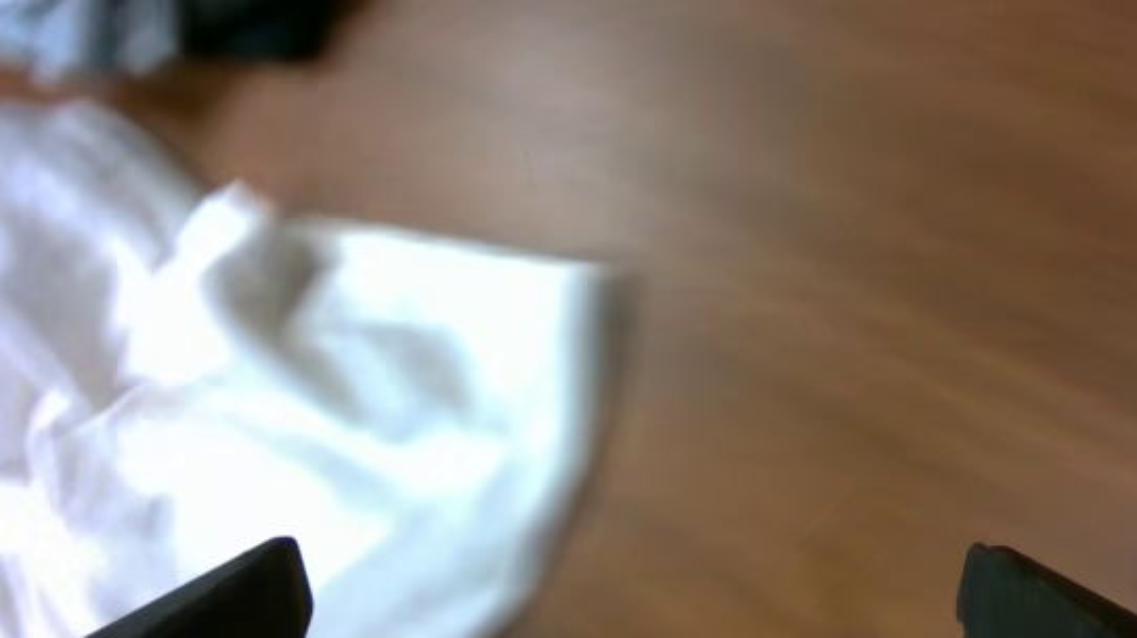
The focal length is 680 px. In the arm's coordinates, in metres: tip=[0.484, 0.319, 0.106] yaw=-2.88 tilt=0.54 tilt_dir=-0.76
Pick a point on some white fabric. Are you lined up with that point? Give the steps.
White fabric: at (307, 378)
Where the gripper would land: (763, 452)
Gap right in the image ≈ -0.174 m
Gap up in the image ≈ 0.018 m
Image right, in the arm's axes = (cos(yaw), sin(yaw)) = (cos(-2.88), sin(-2.88)) = (-0.966, -0.259)
Image up, in the arm's axes = (-sin(yaw), cos(yaw)) = (0.259, -0.966)
Move = gap right × image right + gap up × image up = -0.174 × (-0.966, -0.259) + 0.018 × (0.259, -0.966) = (0.173, 0.028) m
Target = tip + move = (0.484, 0.319) + (0.173, 0.028) = (0.657, 0.347) m
Distance to move = √(0.173² + 0.028²) = 0.175 m
Lined up (within 0.02 m)? 0.175 ≥ 0.02, so no
